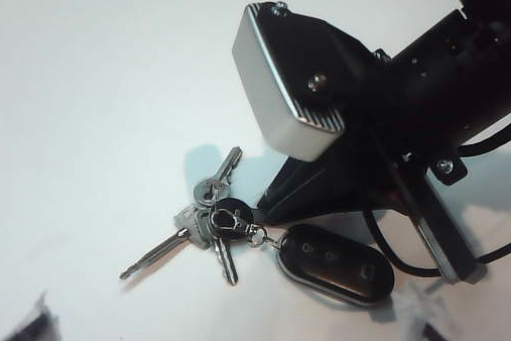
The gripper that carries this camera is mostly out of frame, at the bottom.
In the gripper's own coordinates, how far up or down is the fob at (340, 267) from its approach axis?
down by 0.108 metres
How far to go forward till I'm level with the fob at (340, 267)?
about 0.132 metres
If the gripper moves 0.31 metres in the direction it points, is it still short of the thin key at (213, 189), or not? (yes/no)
no
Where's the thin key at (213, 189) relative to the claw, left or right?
left
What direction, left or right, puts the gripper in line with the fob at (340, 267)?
right
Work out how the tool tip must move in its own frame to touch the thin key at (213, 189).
left by 0.030 metres, then down by 0.085 metres, then forward by 0.176 metres
